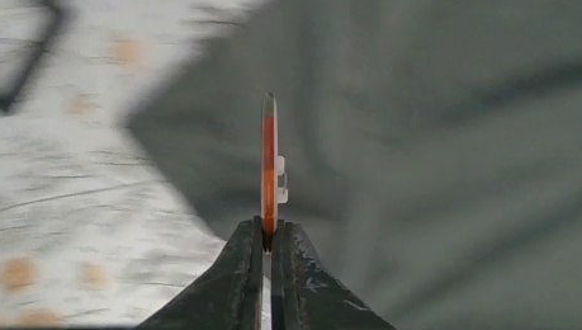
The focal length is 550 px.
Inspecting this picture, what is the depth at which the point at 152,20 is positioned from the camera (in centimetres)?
29.6

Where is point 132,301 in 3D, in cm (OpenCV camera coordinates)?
(-9.4, 8.1, 32.2)

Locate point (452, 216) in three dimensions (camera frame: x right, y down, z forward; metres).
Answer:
(0.092, 0.029, 0.312)

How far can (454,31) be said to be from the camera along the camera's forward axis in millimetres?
298

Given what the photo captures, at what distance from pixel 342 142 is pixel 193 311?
0.740 ft

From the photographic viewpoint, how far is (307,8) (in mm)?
296

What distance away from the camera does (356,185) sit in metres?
0.305

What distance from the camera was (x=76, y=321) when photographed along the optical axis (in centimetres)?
32.4

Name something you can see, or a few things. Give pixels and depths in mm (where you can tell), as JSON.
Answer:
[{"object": "tiny round orange-brown brooch", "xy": [269, 165]}, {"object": "dark grey-green T-shirt", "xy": [567, 108], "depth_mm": 305}]

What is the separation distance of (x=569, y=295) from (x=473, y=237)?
7.0 cm

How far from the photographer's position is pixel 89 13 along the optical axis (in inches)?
11.61

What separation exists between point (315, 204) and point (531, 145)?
127mm

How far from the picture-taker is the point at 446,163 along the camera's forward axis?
0.307 metres

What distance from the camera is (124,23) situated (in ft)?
0.971

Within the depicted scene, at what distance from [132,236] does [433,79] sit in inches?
7.57
